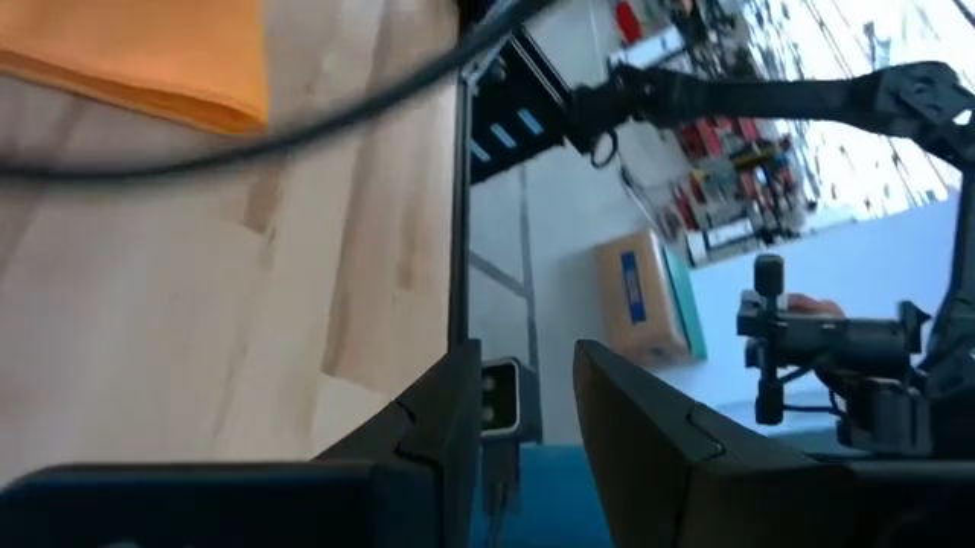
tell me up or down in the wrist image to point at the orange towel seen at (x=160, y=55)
up
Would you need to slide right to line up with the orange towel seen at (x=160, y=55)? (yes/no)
no
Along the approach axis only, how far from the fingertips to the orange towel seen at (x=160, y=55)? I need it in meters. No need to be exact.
0.14
